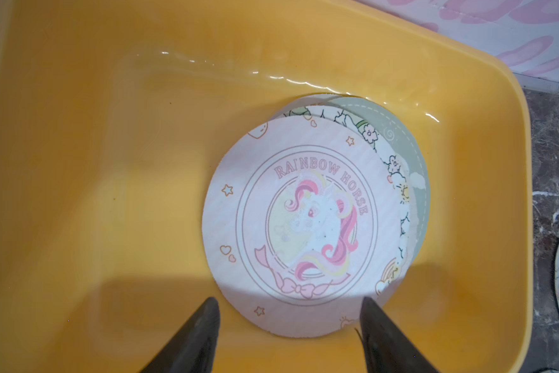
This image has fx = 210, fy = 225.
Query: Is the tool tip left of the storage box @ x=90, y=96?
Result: no
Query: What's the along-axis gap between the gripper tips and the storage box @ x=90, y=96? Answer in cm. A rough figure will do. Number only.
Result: 8
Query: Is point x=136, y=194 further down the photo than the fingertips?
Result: no
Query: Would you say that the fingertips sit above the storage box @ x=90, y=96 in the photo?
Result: no
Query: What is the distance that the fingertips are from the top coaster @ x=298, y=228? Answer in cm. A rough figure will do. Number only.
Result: 8
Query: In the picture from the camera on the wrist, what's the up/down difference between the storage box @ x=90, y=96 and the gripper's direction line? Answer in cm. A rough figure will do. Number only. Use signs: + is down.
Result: -8
